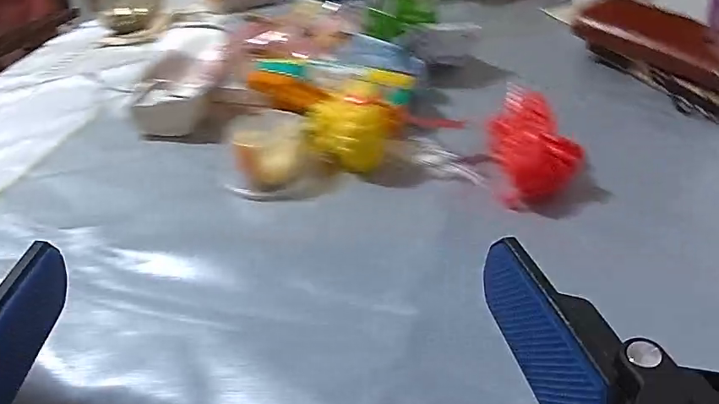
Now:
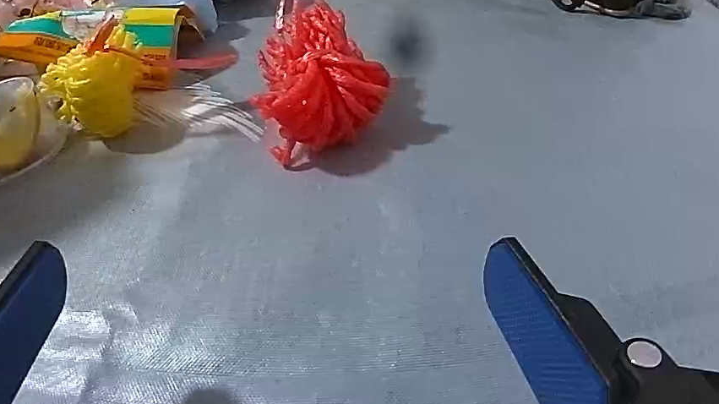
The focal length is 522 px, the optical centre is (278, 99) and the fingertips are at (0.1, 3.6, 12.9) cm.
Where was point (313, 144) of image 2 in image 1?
[530, 194]
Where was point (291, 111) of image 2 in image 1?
[520, 169]
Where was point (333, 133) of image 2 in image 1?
[544, 188]
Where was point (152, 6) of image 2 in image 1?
[390, 70]
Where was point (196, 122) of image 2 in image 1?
[432, 168]
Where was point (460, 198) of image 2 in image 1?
[625, 240]
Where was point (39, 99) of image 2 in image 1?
[301, 133]
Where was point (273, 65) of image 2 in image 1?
[503, 135]
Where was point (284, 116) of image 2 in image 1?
[515, 173]
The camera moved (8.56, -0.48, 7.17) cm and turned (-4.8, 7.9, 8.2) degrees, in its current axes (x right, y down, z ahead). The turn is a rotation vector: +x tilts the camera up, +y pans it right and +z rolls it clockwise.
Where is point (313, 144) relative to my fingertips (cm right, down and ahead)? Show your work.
In image 1: (530, 194)
Lens distortion: too large to triangulate
Depth by eye ≈ 18.3 cm
Right of the camera = (x - centre x) * depth / focal length = (313 - 278) * 18.3 / 522 = 1.2 cm
Down from the camera = (y - centre y) * depth / focal length = (144 - 99) * 18.3 / 522 = 1.6 cm
From the fingertips = (right, down, depth) - fingertips = (1.2, 1.6, 18.3) - (0.1, 3.6, 12.9) = (1.1, -2.0, 5.4) cm
Between the fingers? no
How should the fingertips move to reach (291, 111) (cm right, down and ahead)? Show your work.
In image 1: (520, 169)
Lens distortion: too large to triangulate
Depth by eye ≈ 17.7 cm
Right of the camera = (x - centre x) * depth / focal length = (291 - 278) * 17.7 / 522 = 0.4 cm
Down from the camera = (y - centre y) * depth / focal length = (111 - 99) * 17.7 / 522 = 0.4 cm
From the fingertips = (right, down, depth) - fingertips = (0.4, 0.4, 17.7) - (0.1, 3.6, 12.9) = (0.3, -3.2, 4.8) cm
Between the fingers? no
